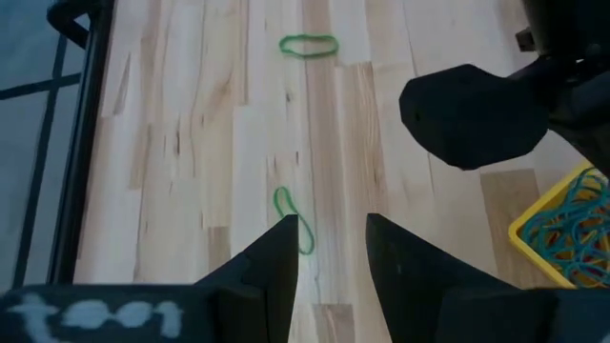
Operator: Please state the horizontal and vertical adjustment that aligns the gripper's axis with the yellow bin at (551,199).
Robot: right: 7.0 in, down: 1.7 in
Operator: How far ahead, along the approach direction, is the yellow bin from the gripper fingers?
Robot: about 4.6 in
